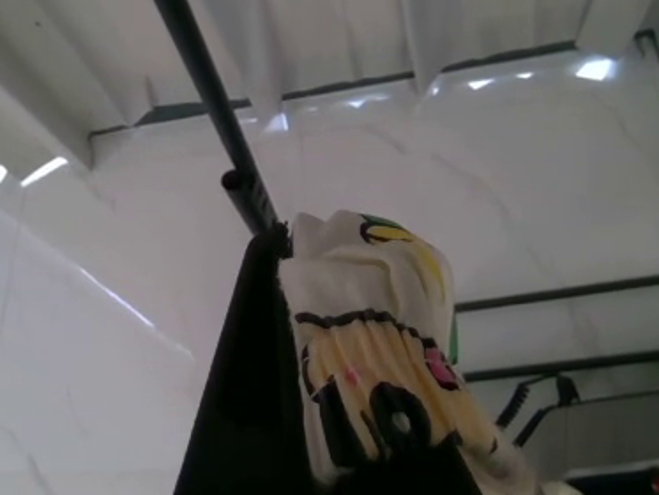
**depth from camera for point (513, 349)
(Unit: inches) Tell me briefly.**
The estimated depth of point (513, 349) from the camera is 46.7 in.

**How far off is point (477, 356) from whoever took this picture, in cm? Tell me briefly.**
Seen from the camera, point (477, 356) lies at a depth of 118.8 cm.

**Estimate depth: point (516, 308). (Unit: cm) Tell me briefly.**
Measured from the camera, point (516, 308) is 121.7 cm away.

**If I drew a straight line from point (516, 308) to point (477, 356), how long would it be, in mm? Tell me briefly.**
Point (477, 356) lies at a distance from point (516, 308) of about 127 mm.

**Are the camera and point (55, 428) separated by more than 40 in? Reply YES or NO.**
YES

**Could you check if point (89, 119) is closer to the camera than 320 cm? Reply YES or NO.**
YES

